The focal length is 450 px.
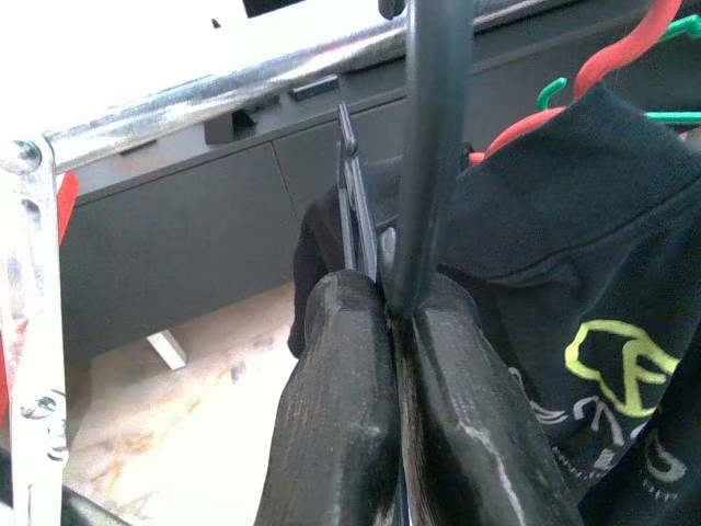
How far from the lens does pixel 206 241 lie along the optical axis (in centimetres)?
83.1

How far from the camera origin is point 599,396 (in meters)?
0.200

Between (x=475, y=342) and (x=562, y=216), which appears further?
(x=562, y=216)

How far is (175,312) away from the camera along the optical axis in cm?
89.2

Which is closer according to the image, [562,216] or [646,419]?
[562,216]

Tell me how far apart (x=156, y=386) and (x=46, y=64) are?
0.730 meters

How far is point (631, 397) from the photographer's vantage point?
0.609 ft

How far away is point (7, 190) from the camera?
135 millimetres

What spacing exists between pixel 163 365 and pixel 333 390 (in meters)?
1.148

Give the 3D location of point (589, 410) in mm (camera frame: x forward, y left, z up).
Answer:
(206, -108, -68)

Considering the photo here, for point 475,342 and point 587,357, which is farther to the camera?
point 587,357

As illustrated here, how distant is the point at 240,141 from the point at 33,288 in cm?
64.9

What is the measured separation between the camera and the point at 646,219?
0.143 meters

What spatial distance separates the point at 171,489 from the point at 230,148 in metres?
0.666

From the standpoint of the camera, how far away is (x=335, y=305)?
7.3 cm

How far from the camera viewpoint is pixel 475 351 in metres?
0.064

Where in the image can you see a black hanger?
(428,153)

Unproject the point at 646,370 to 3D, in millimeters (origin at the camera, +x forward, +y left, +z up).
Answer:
(175, -114, -43)
